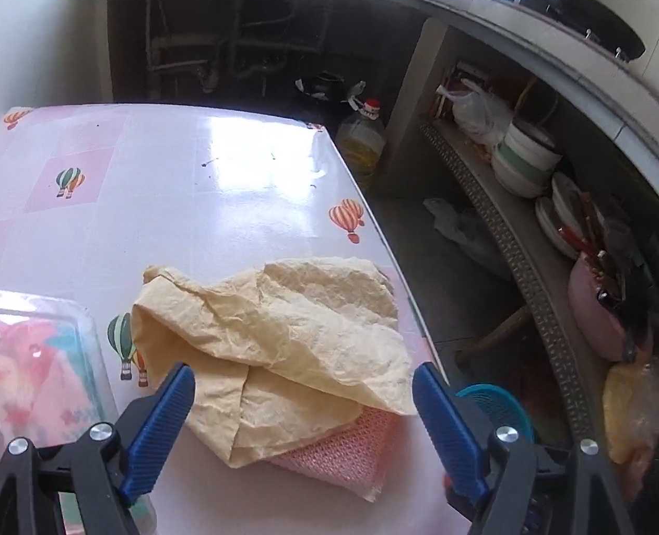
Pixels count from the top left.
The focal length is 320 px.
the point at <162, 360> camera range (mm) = 149
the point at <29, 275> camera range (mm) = 175
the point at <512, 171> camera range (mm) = 635
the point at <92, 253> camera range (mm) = 205
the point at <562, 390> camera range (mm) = 428
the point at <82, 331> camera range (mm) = 115
